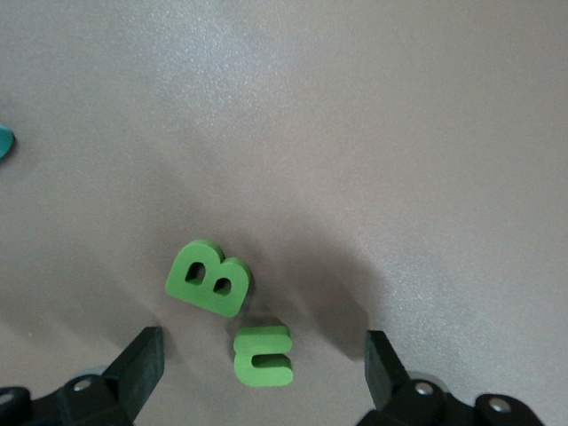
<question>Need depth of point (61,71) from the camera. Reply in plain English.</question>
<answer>The camera sees point (61,71) at a depth of 5.2 in.</answer>
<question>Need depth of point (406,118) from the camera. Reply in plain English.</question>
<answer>The camera sees point (406,118) at a depth of 5.5 in.</answer>
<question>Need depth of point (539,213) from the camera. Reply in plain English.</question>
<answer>The camera sees point (539,213) at a depth of 5.7 in.</answer>
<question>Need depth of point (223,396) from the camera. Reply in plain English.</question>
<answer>The camera sees point (223,396) at a depth of 5.9 in.</answer>
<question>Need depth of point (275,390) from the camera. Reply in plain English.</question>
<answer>The camera sees point (275,390) at a depth of 6.0 in.</answer>
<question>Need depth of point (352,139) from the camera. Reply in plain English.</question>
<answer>The camera sees point (352,139) at a depth of 5.5 in.</answer>
